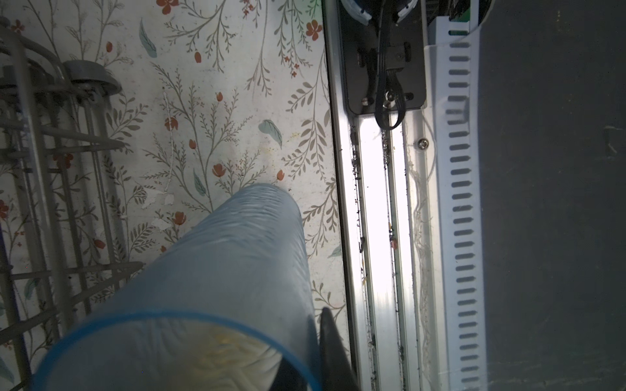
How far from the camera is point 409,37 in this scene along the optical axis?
18.9 centimetres

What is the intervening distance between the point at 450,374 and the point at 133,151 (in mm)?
368

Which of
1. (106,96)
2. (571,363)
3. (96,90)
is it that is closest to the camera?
(96,90)

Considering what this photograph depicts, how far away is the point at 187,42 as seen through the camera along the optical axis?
194mm

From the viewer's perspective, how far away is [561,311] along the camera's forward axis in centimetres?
21.7

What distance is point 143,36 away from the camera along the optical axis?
0.634 ft

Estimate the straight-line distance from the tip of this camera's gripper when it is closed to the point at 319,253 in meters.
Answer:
0.12

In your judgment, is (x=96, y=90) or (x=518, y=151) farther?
(x=518, y=151)

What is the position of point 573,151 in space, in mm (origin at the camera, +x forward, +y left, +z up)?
(205, -244, 39)

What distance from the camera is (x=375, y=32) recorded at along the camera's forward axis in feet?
0.61

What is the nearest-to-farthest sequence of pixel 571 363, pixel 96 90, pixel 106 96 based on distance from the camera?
pixel 96 90
pixel 106 96
pixel 571 363

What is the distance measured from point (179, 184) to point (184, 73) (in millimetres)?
93

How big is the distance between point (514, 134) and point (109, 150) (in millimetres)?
373

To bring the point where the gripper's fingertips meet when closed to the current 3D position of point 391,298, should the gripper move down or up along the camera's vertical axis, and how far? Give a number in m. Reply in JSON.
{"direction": "down", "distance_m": 0.044}

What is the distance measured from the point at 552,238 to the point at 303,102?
26.7 cm

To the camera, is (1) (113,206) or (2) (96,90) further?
(1) (113,206)

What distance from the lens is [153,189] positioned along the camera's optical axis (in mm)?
204

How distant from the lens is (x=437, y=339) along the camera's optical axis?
21.9cm

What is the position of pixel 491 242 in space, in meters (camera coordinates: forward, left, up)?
(0.212, -0.172, -0.043)

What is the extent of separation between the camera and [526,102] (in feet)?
0.66

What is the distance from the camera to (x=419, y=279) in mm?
214

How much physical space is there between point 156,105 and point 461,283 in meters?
0.33

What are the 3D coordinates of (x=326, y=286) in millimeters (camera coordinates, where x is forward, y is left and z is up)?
(215, -13, -83)

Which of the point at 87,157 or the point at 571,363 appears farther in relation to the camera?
the point at 571,363

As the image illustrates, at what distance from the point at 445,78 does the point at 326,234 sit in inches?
6.82

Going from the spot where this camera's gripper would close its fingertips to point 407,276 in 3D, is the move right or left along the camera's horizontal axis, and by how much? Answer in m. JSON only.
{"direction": "right", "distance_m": 0.093}

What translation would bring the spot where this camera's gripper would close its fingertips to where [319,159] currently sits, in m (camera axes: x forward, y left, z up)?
(0.110, -0.007, 0.082)
